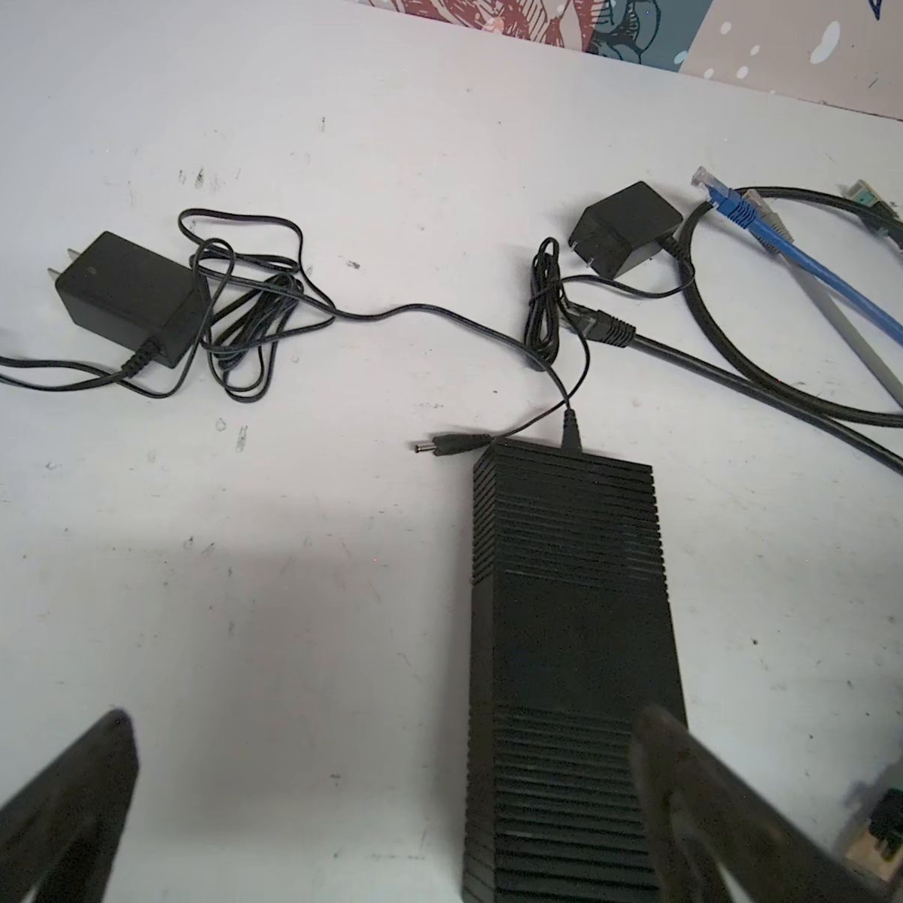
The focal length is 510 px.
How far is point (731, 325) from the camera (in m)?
0.289
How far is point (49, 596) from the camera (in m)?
0.175
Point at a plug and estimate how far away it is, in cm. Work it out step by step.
Location: (130, 296)
Opposite edges: (107, 338), (147, 250)
Size in the image = √((147 - 107)² + (338 - 250)²) = 97 px
Real size ≈ 3.9 cm
Distance from the camera = focal length · real size / size in the image = 510 · 3.9 / 97 = 20.5 cm
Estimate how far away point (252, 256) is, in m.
0.252
